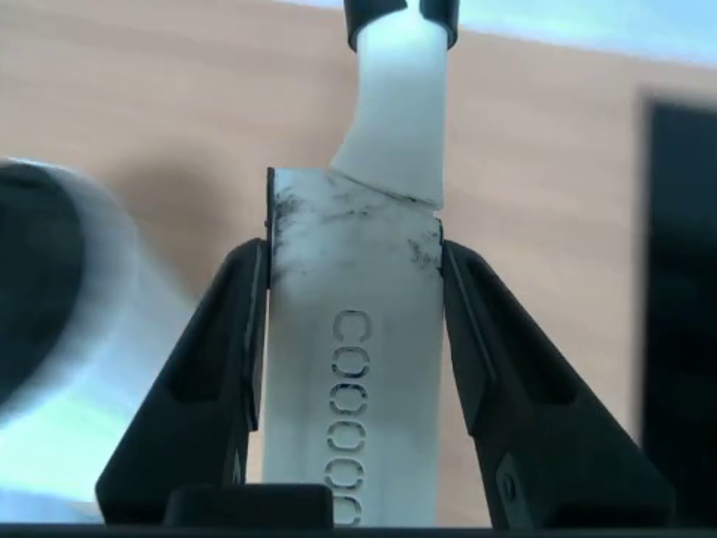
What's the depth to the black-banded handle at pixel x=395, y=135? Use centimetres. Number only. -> 14.0
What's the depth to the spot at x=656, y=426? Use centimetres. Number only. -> 39.5
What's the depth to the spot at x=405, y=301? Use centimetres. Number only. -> 13.3
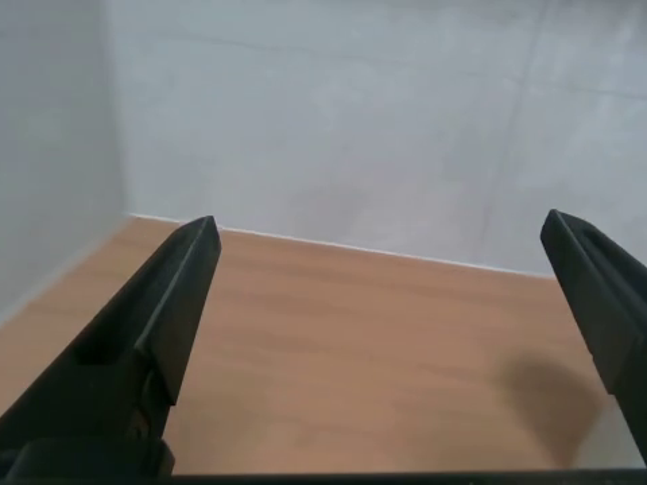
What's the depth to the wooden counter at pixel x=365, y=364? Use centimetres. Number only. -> 65.7
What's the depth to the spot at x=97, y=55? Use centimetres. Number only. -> 82.8
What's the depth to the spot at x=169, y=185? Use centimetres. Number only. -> 97.9
